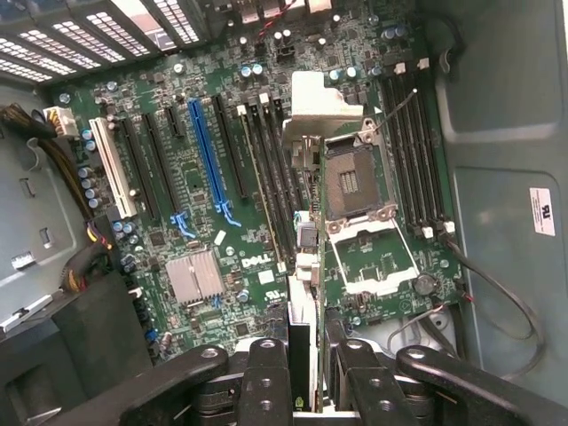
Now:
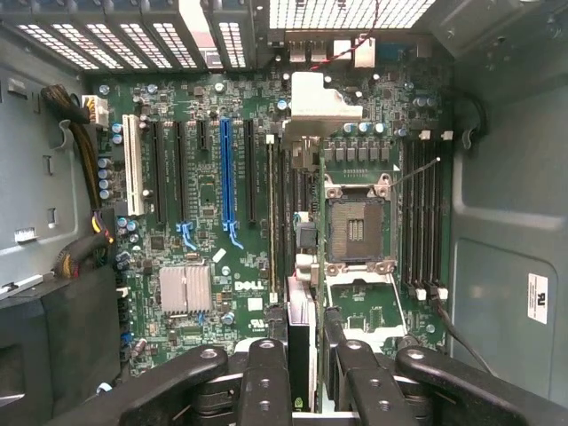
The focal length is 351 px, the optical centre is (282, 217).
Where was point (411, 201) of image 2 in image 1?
[399, 140]
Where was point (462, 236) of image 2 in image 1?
[458, 165]
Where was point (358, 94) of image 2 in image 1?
[322, 41]
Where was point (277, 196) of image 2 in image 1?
[263, 166]
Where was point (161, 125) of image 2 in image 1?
[130, 121]
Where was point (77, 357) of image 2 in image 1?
[105, 363]
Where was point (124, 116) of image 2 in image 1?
[91, 121]
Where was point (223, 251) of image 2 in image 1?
[222, 233]
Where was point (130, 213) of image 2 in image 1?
[122, 216]
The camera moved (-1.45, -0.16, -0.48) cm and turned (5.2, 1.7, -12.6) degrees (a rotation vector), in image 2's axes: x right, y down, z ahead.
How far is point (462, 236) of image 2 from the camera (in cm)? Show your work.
Match in image 1: (458, 165)
Lens distortion: small
Without the rotation = (458, 165) rotated by (-5.2, -1.7, 12.6) degrees = (448, 235)
Parallax in x = 448 - 462 = -14 px
Pixels from centre = 448 - 282 = 166 px
Depth = (focal length * move right - pixels from centre * move ahead) / parallax = (351 * (-1.45) - 166 * (-0.48)) / (-14) = (-508.95 - (-79.68)) / (-14) = -429.27 / (-14) = 30.7 cm
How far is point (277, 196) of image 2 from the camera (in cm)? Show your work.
Match in image 1: (263, 166)
Lens distortion: small
Without the rotation = (263, 166) rotated by (-5.2, -1.7, 12.6) degrees = (261, 194)
Parallax in x = 261 - 277 = -16 px
Pixels from centre = 261 - 282 = -21 px
Depth = (focal length * move right - pixels from centre * move ahead) / parallax = (351 * (-1.45) - (-21) * (-0.48)) / (-16) = (-508.95 - 10.08) / (-16) = -519.03 / (-16) = 32.4 cm
